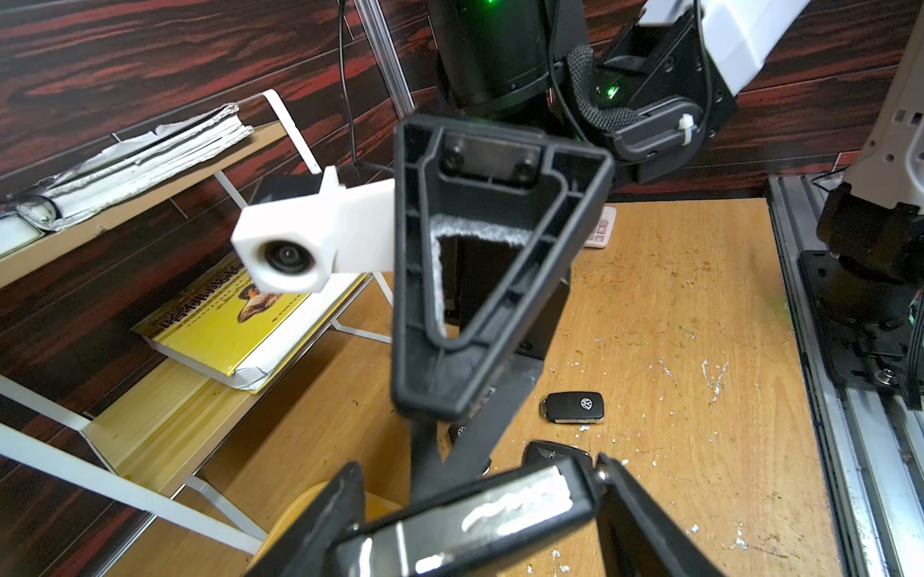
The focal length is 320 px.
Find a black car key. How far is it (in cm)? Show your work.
Position in the image: (575, 405)
Edge pixels: (540, 407), (603, 407)
Size in the image = 603 − 540 = 63 px
Physical size ≈ 6.9 cm
Depth = focal length × physical size ÷ size in the image = 320 × 6.9 ÷ 63 = 35.0 cm
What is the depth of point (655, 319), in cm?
43.6
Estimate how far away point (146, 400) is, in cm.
34.7
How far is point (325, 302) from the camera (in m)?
0.35
